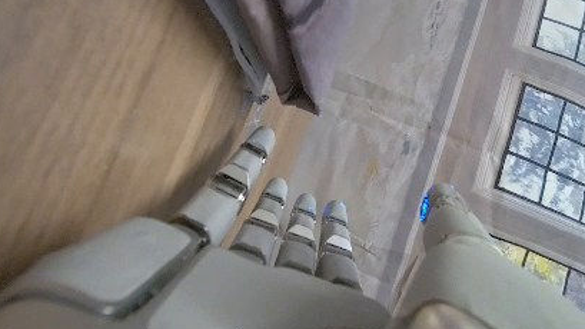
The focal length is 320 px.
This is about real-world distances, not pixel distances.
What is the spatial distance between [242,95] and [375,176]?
318 mm

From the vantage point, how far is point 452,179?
45.0cm

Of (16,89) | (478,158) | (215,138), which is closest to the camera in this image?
(16,89)

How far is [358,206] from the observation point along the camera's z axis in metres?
0.455

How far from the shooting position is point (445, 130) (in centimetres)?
47.0

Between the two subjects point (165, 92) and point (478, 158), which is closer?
point (165, 92)

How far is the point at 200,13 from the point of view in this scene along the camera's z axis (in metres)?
0.126

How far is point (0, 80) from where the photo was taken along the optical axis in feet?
0.221

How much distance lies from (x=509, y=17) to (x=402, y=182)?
0.312 m

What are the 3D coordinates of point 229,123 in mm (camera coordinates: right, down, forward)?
(-35, -21, 186)

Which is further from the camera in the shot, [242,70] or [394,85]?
[394,85]

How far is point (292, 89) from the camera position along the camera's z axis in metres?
0.184

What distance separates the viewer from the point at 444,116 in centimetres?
47.6

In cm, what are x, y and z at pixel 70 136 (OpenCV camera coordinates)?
(-5.6, -0.6, 8.6)

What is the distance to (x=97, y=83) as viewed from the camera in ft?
0.295

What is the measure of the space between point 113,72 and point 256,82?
94 millimetres

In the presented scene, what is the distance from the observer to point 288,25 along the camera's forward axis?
0.124 meters

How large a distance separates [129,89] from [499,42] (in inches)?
22.48

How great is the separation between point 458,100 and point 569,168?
18.7 cm

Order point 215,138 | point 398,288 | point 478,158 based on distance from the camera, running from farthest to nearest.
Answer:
point 478,158, point 398,288, point 215,138

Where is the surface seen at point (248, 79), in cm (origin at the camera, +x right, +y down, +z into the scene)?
(-2.3, -4.2, 17.9)

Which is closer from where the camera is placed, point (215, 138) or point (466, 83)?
point (215, 138)

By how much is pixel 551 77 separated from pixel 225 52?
1.795ft
